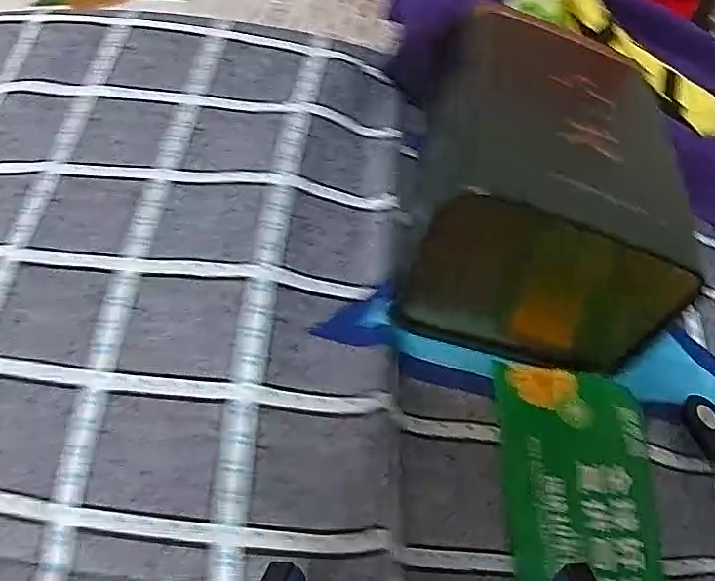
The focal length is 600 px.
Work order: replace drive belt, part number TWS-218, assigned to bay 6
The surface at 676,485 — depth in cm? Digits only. 16.7
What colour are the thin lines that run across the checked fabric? The lines across the fabric are white with dark edges.
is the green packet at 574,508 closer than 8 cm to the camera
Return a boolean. False
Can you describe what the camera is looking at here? A grey cloth with a white grid pattern fills most of the view. On the right, a dark box with a glossy end lies beside a flat green item with pale printing and on top of something blue. Purple material with a yellow and black strip shows in the top right corner, and the picture is a little blurry.
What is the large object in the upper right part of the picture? A dark box with a shiny end
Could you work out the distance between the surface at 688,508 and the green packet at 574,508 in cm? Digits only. 4.8
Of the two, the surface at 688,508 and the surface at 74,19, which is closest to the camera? surface at 688,508
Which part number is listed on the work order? TWS-218
